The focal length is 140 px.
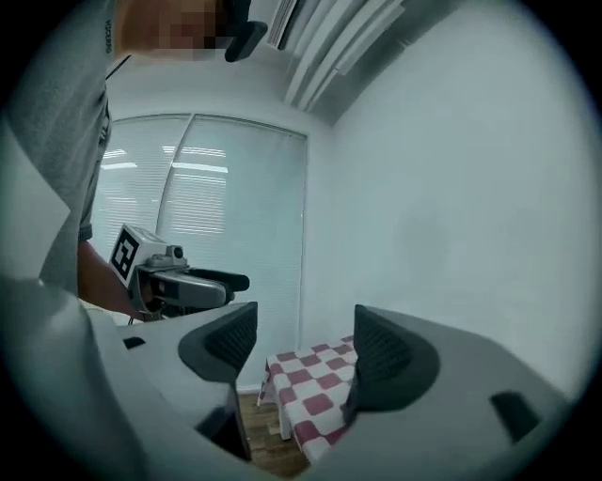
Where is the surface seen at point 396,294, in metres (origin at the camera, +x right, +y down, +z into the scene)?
(0.479, 0.283, 0.618)

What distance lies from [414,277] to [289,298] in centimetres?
83.0

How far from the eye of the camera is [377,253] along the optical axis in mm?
773

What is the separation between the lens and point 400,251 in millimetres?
637

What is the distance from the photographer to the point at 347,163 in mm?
1097

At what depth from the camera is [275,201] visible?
1.053m

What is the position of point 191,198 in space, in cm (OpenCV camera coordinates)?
(-76.7, -27.9, 82.5)

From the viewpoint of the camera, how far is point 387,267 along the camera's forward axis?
700 mm

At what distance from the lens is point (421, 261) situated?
0.522m

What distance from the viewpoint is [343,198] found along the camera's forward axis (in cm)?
111.7

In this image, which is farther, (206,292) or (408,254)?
(408,254)

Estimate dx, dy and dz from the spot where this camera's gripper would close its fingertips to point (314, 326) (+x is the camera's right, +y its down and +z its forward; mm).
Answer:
(112, 672, 957)

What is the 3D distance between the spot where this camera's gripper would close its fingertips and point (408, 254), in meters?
0.711

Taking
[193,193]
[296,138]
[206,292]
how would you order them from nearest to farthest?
[206,292] < [193,193] < [296,138]

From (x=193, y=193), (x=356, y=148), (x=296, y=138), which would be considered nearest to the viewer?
(x=193, y=193)

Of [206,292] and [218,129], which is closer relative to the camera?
[206,292]

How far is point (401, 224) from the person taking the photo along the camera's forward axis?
25.37 inches

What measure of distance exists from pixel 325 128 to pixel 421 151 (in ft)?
3.709

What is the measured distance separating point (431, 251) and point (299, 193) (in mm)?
962

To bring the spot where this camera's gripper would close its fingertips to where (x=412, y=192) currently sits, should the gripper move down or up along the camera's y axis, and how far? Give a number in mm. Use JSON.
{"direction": "up", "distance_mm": 285}

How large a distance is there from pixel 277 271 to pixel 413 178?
3.330 ft

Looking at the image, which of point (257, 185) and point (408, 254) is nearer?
point (408, 254)

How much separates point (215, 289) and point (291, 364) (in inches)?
22.06

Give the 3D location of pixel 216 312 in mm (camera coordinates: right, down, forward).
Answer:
(-47, 41, 67)

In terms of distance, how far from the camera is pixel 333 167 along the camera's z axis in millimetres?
1268

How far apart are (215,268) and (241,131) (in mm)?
1110

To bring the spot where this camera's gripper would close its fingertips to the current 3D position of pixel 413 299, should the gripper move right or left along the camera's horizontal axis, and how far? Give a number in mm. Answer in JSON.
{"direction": "right", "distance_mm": 520}
